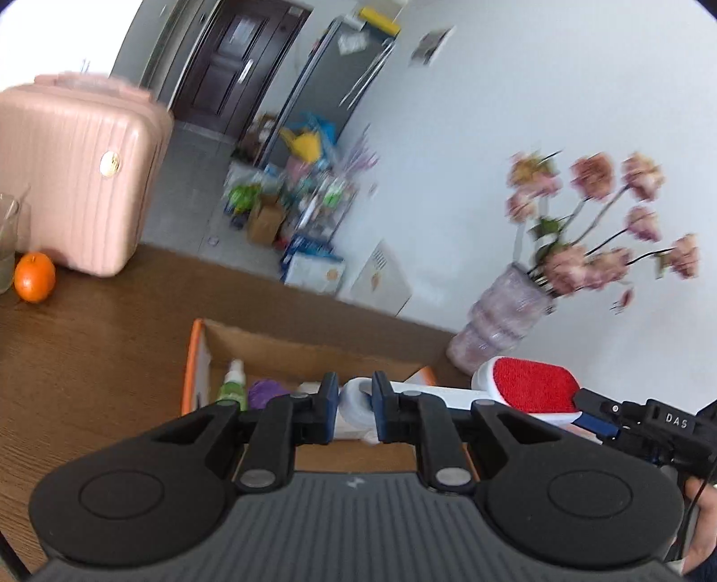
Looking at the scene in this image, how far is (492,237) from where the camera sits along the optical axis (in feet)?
3.33

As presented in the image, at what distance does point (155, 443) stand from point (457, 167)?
4.564ft

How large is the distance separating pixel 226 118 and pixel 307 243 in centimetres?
305.5

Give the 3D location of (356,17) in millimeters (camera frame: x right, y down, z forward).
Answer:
(-5, -2471, 2174)

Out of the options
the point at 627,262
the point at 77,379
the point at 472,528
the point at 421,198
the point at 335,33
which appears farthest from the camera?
the point at 335,33

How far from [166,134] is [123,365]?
0.30 m

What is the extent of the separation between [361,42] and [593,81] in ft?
7.27

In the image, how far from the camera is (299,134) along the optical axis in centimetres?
246.8

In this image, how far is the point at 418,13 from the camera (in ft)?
6.66

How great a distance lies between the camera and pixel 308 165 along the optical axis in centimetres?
225.5

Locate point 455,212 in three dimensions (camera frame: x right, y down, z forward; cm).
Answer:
(37.2, -32.5, 120.2)

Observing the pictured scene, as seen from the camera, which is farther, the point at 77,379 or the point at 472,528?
the point at 77,379

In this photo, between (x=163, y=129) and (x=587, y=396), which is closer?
(x=587, y=396)

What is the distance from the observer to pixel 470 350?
0.67m

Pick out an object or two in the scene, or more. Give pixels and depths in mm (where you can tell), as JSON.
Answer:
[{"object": "lint brush", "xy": [529, 390]}, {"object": "cardboard box", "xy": [278, 345], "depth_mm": 391}]

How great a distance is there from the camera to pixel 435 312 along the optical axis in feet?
3.83

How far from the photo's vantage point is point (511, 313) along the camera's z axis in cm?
60.2

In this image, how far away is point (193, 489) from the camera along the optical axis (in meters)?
0.05
